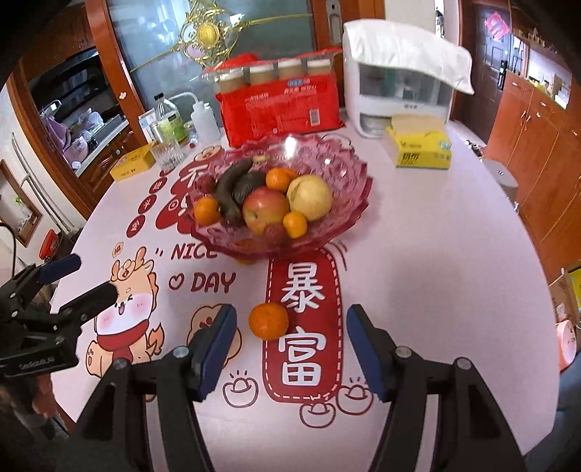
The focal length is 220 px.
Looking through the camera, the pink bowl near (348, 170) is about 0.321 m away.
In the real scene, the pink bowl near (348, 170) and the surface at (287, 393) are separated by 0.317 m, point to point.
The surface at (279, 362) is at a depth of 0.230 m.
